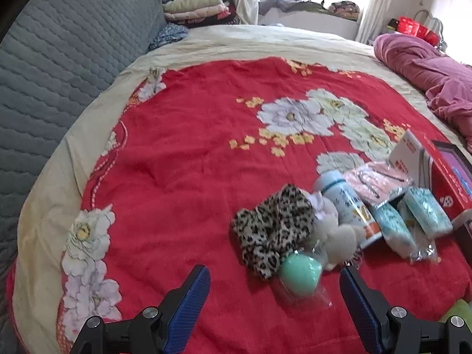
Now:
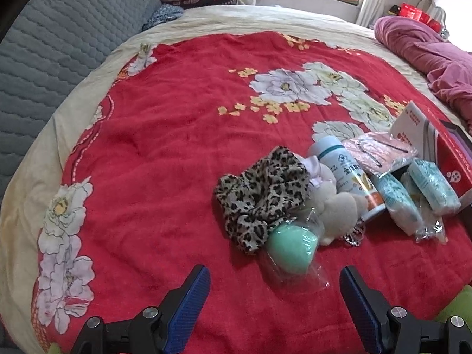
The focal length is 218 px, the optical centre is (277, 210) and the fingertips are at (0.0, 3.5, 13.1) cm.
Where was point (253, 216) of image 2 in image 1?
[266, 248]
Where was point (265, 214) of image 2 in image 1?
[277, 246]
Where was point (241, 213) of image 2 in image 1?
[256, 245]
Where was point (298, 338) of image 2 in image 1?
[305, 349]
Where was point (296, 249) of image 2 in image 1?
[304, 275]
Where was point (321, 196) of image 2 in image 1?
[325, 229]
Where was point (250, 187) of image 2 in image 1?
[263, 220]
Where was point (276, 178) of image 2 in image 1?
[286, 214]
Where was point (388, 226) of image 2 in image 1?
[384, 252]
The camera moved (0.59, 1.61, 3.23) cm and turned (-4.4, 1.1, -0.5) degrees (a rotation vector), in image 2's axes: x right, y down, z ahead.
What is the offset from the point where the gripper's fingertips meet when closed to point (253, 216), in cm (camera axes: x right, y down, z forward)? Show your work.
Same point in image 1: (266, 248)
Lens distortion: small
Corrected for the turn = (266, 248) rotated by (4.4, -1.1, 0.5) degrees = (262, 231)
Disparity in y = 231 - 216 = 15 px
Pixels from centre = 231 - 210 = 21 px
Depth = (focal length · move down - pixels from centre · move ahead) / disparity = (218 · 1.61 - 21 · 3.23) / 15 = (350.98 - 67.83) / 15 = 283.15 / 15 = 18.9 cm
Right of the camera = (x - centre x) · depth / focal length = (253 - 277) · 18.9 / 218 = -2.1 cm
Down from the camera = (y - centre y) · depth / focal length = (216 - 210) · 18.9 / 218 = 0.5 cm
Offset = (right, down, depth) - fingertips = (-2.1, 0.5, 18.9) - (0.0, 3.5, 13.1) = (-2.1, -3.0, 5.8) cm
Between the fingers? no
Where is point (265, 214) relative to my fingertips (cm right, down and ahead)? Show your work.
Same point in image 1: (277, 246)
Lens distortion: small
Corrected for the turn = (277, 246) rotated by (4.4, -1.1, 0.5) degrees = (273, 229)
Disparity in y = 229 - 214 = 15 px
Pixels from centre = 229 - 210 = 19 px
Depth = (focal length · move down - pixels from centre · move ahead) / disparity = (218 · 1.61 - 19 · 3.23) / 15 = (350.98 - 61.37) / 15 = 289.61 / 15 = 19.3 cm
Right of the camera = (x - centre x) · depth / focal length = (265 - 277) · 19.3 / 218 = -1.1 cm
Down from the camera = (y - centre y) · depth / focal length = (214 - 210) · 19.3 / 218 = 0.4 cm
Offset = (right, down, depth) - fingertips = (-1.1, 0.4, 19.3) - (0.0, 3.5, 13.1) = (-1.1, -3.1, 6.2) cm
Between the fingers? no
